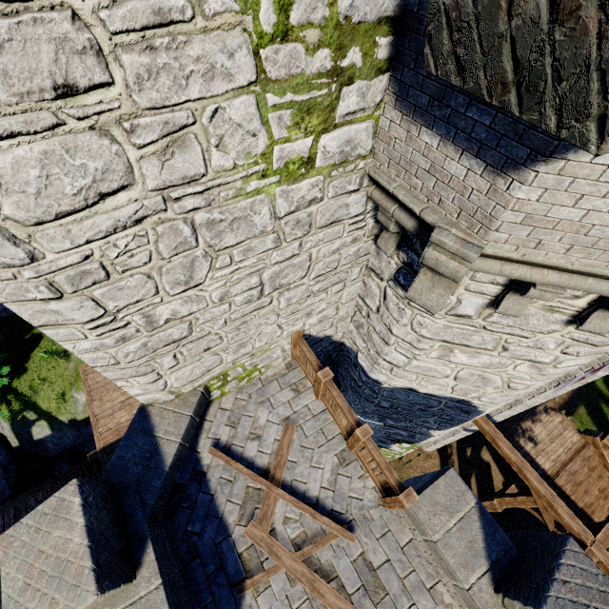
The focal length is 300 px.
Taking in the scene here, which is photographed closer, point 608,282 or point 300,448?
point 608,282

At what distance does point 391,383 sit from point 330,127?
5915 millimetres

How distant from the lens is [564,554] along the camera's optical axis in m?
3.93

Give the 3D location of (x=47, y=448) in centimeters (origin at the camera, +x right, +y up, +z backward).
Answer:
(-1063, -595, -1257)

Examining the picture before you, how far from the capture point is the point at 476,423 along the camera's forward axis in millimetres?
8695

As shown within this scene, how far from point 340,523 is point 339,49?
263 inches

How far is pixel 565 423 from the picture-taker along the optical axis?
1120cm

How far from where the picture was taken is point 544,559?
4023mm

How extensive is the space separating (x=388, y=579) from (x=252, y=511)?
98.1 inches

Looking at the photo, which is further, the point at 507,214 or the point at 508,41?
the point at 507,214

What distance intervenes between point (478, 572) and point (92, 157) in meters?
6.58

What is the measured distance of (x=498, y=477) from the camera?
47.3ft

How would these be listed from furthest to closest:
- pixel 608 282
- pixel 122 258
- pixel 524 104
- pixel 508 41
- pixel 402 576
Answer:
pixel 402 576, pixel 608 282, pixel 122 258, pixel 524 104, pixel 508 41

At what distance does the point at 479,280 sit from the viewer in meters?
4.03

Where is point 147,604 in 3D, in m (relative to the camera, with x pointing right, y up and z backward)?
(-2.06, -3.95, -4.00)

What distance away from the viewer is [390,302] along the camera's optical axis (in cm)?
553

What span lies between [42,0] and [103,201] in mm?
1169

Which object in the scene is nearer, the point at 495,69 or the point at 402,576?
the point at 495,69

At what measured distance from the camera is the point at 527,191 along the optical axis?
2.48 metres

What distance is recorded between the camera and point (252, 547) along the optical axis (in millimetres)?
5195

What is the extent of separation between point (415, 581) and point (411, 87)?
697 cm

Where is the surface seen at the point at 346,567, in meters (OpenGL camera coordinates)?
(0.70, -4.37, -5.06)

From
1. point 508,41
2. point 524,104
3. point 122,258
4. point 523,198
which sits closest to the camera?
point 508,41
